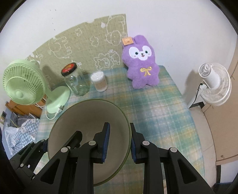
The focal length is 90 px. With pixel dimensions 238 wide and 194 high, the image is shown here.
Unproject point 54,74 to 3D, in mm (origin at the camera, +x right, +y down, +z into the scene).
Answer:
(-369, -161, 421)

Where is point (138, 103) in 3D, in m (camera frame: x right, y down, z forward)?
(0.074, 0.004, 0.325)

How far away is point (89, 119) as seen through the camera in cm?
14.7

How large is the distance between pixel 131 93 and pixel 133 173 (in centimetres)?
28.3

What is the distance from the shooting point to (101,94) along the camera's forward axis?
379 mm

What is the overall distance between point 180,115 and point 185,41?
1.298ft

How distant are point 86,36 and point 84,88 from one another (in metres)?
0.230

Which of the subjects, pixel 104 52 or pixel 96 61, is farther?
pixel 96 61

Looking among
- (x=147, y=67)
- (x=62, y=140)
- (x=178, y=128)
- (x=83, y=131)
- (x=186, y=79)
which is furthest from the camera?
(x=186, y=79)

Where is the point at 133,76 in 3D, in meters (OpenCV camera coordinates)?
(0.057, -0.098, 0.337)

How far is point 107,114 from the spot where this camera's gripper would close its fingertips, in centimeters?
2.5

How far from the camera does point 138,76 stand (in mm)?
324

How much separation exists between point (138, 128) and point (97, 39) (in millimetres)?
382

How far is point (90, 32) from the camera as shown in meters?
0.286

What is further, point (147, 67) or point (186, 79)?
point (186, 79)

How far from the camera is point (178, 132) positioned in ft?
0.782

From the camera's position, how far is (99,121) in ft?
0.482

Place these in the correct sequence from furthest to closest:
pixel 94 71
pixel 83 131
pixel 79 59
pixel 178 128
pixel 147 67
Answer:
1. pixel 94 71
2. pixel 79 59
3. pixel 147 67
4. pixel 178 128
5. pixel 83 131

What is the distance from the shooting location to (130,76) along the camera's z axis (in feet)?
1.143

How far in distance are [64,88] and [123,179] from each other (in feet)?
1.555

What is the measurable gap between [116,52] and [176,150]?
0.425m

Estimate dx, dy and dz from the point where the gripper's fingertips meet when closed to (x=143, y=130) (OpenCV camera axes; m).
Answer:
(0.076, 0.052, 0.138)

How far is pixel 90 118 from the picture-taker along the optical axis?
0.147m

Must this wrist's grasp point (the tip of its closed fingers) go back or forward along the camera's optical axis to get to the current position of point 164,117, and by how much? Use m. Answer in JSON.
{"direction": "forward", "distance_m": 0.148}

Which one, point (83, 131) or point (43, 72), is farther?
point (43, 72)

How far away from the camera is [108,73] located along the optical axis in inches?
17.32

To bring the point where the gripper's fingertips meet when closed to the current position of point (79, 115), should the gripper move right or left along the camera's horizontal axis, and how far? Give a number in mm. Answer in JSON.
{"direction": "left", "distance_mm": 65}
